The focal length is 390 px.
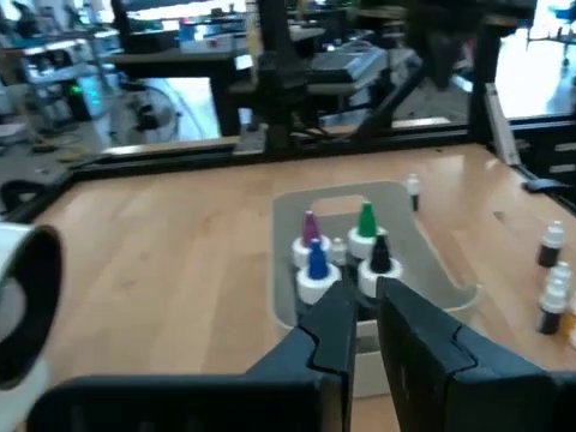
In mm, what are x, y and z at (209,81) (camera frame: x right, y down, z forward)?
(-206, -358, 1059)

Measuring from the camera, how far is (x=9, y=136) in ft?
11.976

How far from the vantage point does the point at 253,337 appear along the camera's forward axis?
1.116 ft

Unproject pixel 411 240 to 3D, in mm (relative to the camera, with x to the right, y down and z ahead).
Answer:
(123, 25, 378)

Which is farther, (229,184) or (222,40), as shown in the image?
(222,40)

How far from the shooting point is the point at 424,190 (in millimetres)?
544

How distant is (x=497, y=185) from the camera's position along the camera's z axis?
529 millimetres

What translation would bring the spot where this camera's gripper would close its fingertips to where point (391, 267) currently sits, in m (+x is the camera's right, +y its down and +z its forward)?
(0.046, 0.013, 0.138)

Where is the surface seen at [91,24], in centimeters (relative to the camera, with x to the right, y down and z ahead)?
(-196.4, -192.8, 411.8)

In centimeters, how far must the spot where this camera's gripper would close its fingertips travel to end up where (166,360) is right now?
27.3

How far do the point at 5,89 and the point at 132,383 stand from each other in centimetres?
460.6

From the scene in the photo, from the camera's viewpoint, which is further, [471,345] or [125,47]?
[125,47]

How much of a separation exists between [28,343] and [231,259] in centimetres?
20.2

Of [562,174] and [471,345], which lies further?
[562,174]

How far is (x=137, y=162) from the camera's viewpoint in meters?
0.723

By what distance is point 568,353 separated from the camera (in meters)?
0.265

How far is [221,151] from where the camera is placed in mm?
718

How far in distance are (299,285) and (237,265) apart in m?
0.206

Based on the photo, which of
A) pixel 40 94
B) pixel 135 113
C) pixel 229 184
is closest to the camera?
pixel 229 184

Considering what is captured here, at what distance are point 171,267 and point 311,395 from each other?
441 mm

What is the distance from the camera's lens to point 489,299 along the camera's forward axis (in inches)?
13.43

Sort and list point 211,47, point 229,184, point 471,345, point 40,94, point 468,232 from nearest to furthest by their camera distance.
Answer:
point 471,345 → point 468,232 → point 229,184 → point 211,47 → point 40,94

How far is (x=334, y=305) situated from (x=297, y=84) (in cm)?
62.1

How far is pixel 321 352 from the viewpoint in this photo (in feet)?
0.208

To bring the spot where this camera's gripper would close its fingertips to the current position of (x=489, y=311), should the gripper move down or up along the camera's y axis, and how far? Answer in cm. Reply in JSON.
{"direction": "down", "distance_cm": 6.5}

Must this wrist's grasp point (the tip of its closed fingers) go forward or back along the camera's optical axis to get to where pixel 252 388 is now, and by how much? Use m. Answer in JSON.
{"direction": "back", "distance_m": 0.073}

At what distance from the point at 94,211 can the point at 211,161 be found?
0.662 feet
